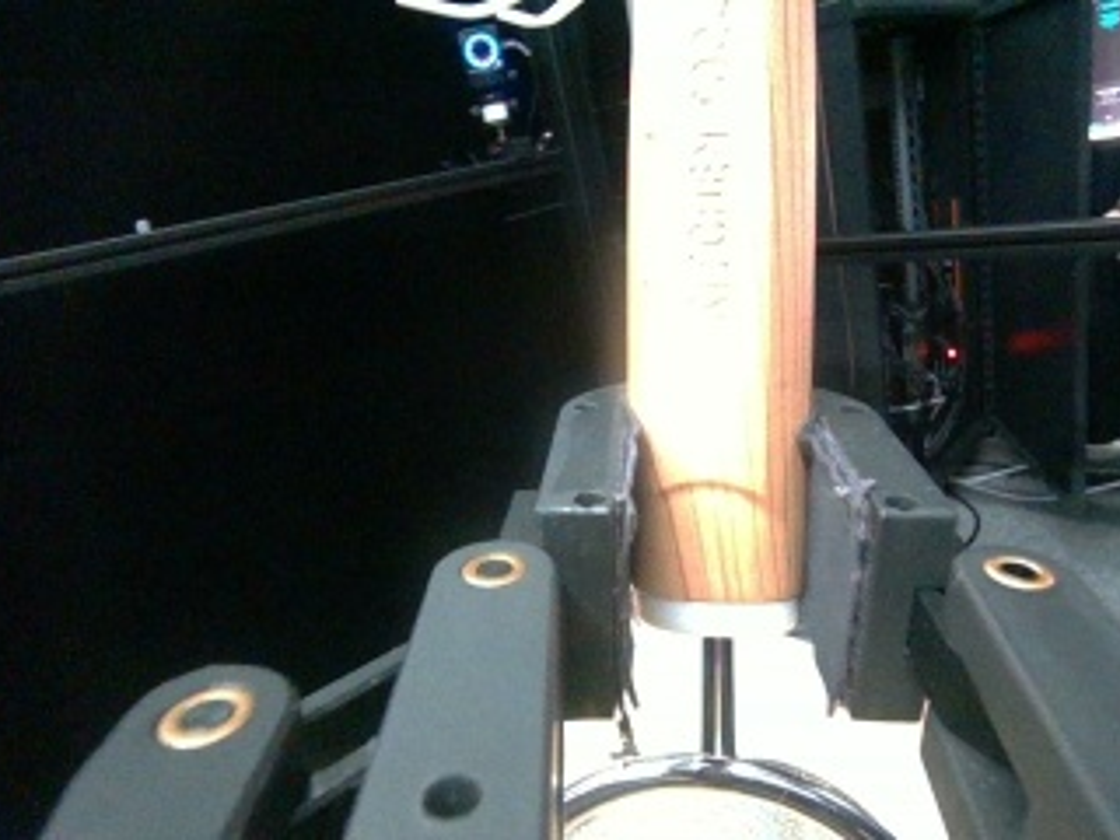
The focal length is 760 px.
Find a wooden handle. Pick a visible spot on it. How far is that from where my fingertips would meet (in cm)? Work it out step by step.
Where the fingertips would meet: at (695, 477), depth ≈ 11.2 cm
Wooden handle: at (722, 190), depth ≈ 9.5 cm
Forward = object depth - fingertip depth = 9.5 - 11.2 = -1.7 cm
Right of the fingertips ≈ 0.2 cm
Down from the fingertips ≈ -3.7 cm
Straight-line distance = √(forward² + right² + down²) = √((-1.7)² + 0.2² + (-3.7)²) = 4.1 cm
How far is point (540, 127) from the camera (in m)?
1.439
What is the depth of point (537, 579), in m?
0.071
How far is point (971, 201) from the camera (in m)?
1.714
